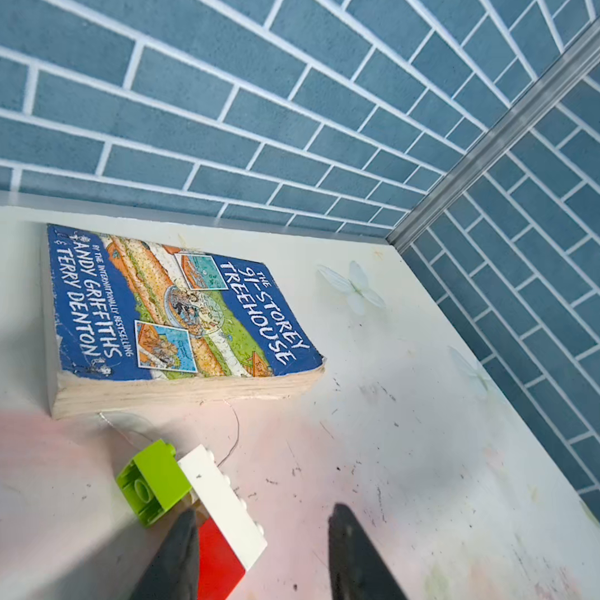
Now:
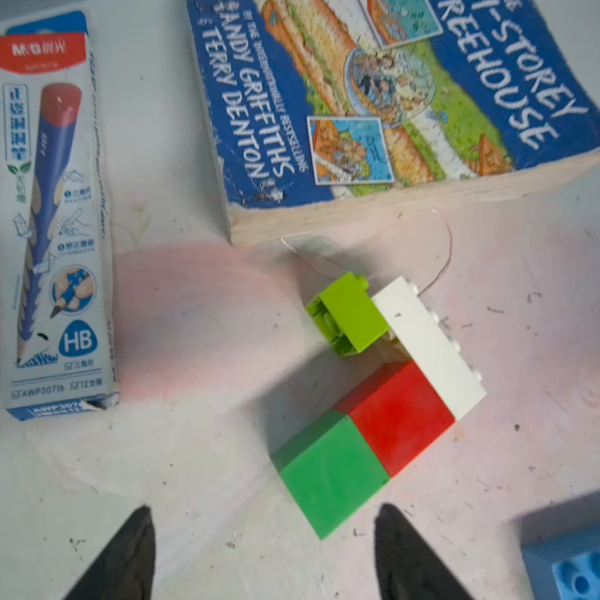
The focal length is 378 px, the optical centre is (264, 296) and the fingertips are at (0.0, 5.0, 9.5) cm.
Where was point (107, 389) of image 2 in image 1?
out of view
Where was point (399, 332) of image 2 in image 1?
[200, 492]
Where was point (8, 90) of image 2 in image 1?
out of view
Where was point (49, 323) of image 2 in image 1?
out of view
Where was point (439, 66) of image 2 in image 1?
[226, 307]
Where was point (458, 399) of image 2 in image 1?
[247, 551]
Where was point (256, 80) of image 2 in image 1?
[97, 289]
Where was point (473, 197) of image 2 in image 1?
[251, 393]
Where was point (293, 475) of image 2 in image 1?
out of view
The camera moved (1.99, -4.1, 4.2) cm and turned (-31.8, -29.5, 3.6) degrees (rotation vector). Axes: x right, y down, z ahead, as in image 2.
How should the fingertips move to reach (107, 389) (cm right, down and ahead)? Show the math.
Match in image 1: out of view, so can't triangulate
Depth ≈ 17.4 cm
Right of the camera ≈ -7.2 cm
Down from the camera ≈ 4.0 cm
From the fingertips = (right, down, depth) - fingertips = (-7.2, 4.0, 17.4) - (0.0, 5.0, 9.5) = (-7.2, -1.0, 7.9) cm
If I closed now, would that point be between the fingertips? no
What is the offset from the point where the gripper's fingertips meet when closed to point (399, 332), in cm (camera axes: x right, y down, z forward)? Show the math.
Match in image 1: (200, 492)
Lens distortion: small, but non-square pixels can throw off triangulation
Depth ≈ 17.9 cm
Right of the camera = (x - centre x) × depth / focal length = (399 - 264) × 17.9 / 378 = 6.4 cm
Down from the camera = (y - centre y) × depth / focal length = (332 - 296) × 17.9 / 378 = 1.7 cm
From the fingertips = (right, down, depth) - fingertips = (6.4, 1.7, 17.9) - (0.0, 5.0, 9.5) = (6.4, -3.3, 8.4) cm
If I closed now, would that point be between the fingertips? no
